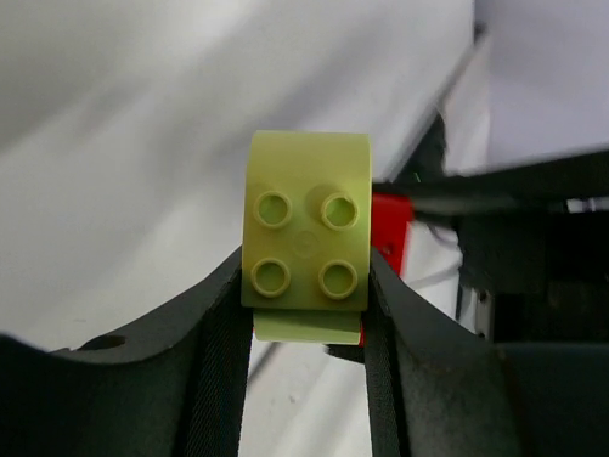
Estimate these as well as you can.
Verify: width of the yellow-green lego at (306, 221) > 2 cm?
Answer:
yes
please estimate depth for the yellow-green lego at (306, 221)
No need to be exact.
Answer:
11 cm
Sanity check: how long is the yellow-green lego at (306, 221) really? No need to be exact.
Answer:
4 cm
